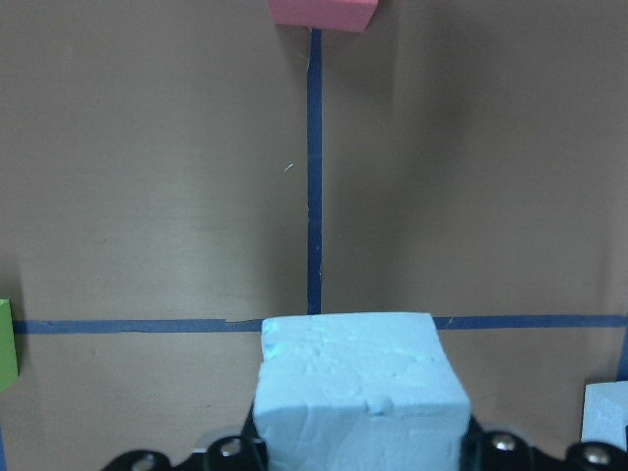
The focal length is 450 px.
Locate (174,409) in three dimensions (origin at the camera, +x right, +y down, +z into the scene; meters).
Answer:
(-0.106, 0.129, 0.340)

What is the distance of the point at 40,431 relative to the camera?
34.0 cm

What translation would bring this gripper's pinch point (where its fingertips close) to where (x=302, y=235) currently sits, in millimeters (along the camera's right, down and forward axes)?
(-22, -58, 159)

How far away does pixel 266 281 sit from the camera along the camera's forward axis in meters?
0.32

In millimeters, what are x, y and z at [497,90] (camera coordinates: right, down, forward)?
(122, -98, 305)

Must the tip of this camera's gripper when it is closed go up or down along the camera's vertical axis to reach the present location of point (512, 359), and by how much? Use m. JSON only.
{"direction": "down", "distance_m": 0.034}

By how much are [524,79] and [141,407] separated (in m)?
0.36

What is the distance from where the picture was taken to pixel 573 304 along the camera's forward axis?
1.101 feet

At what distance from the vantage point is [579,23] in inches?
11.75

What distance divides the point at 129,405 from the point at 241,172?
7.62 inches

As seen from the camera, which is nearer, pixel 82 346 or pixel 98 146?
pixel 98 146

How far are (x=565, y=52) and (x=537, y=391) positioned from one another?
245 millimetres

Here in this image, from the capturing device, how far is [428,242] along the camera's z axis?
323 mm

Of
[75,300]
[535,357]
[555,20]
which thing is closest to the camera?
[555,20]

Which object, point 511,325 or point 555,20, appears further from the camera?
point 511,325

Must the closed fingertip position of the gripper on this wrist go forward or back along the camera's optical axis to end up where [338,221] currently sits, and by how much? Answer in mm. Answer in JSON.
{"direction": "forward", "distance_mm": 158}

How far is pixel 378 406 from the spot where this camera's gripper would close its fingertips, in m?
0.05

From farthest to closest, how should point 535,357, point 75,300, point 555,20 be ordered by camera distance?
point 535,357
point 75,300
point 555,20

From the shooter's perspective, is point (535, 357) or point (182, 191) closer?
point (182, 191)

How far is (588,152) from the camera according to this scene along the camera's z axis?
1.033 ft

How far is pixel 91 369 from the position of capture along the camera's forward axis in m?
0.33

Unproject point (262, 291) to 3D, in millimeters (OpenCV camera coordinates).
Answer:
(-39, 39, 326)

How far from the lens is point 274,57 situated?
29.6 centimetres

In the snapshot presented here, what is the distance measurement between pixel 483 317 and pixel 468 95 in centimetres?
15.8

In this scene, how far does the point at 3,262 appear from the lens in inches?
12.39

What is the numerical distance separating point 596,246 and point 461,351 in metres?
0.12

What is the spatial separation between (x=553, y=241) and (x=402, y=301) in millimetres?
116
